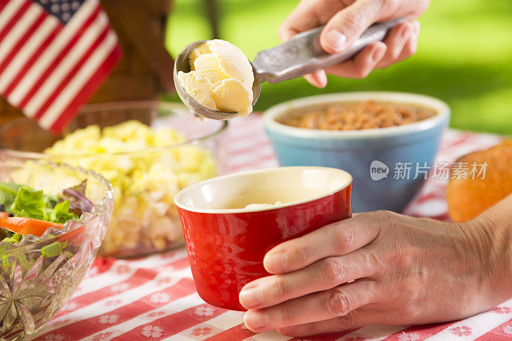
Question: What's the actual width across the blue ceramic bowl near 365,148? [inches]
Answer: Just about 5.1in.

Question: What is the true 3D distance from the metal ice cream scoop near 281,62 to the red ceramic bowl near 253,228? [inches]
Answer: Roughly 5.4in.

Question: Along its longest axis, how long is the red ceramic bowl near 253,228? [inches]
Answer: Maybe 4.1in.

